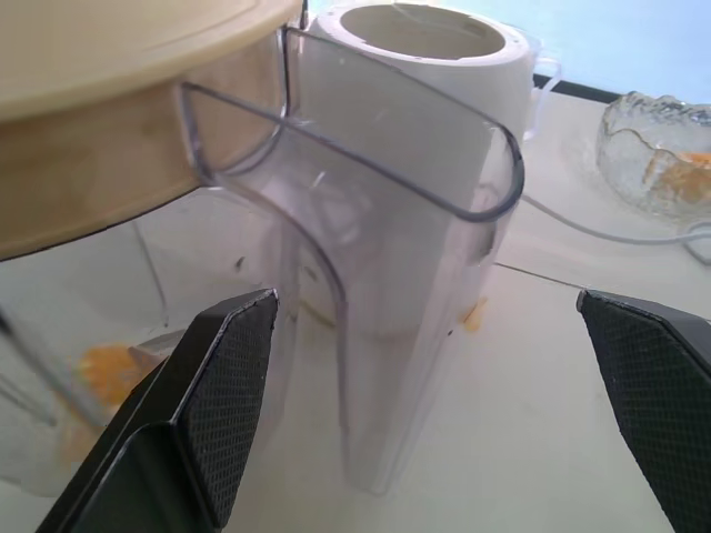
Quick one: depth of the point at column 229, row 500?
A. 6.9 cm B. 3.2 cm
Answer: A. 6.9 cm
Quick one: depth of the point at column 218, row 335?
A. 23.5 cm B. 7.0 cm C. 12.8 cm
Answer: B. 7.0 cm
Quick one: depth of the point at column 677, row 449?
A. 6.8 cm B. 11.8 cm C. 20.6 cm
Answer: A. 6.8 cm
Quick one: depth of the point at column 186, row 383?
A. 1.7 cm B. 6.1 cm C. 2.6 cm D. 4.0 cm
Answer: B. 6.1 cm
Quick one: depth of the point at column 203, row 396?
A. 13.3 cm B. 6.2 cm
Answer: B. 6.2 cm
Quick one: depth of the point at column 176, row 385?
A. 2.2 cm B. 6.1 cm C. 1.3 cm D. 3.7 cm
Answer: B. 6.1 cm
